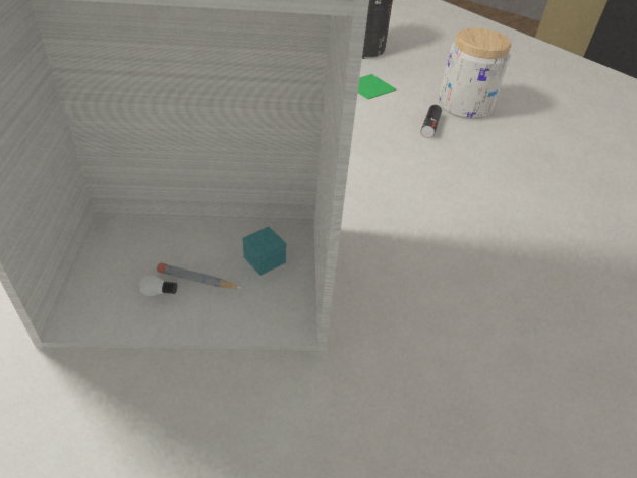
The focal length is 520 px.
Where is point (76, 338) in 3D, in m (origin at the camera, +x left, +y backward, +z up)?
(0.220, -0.472, -0.090)

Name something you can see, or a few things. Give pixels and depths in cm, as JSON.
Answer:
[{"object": "pencil", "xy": [195, 276], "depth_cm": 52.4}, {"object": "bulb", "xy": [157, 286], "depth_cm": 50.2}, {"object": "battery", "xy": [431, 121], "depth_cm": 77.2}, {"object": "tile", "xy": [373, 86], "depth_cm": 88.1}]

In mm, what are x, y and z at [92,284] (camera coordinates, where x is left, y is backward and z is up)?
(227, -520, -45)

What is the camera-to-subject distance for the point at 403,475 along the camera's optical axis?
0.41 metres

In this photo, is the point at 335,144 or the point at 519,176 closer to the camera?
the point at 335,144

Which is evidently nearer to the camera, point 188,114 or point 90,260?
point 188,114

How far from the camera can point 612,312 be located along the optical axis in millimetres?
546

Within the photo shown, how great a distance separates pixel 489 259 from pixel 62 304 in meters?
0.46

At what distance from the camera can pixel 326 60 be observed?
47.0cm

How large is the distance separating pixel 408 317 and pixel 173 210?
28.6 centimetres

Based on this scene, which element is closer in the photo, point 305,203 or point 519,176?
point 305,203

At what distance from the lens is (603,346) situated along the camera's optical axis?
51.3 cm

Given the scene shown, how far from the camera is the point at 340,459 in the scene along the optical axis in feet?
1.36

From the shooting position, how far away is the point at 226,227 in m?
0.59

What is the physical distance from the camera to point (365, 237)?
60.7 cm

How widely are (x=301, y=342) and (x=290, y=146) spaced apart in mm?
198

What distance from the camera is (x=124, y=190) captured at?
56.6 cm

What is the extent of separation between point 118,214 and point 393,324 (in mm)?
330
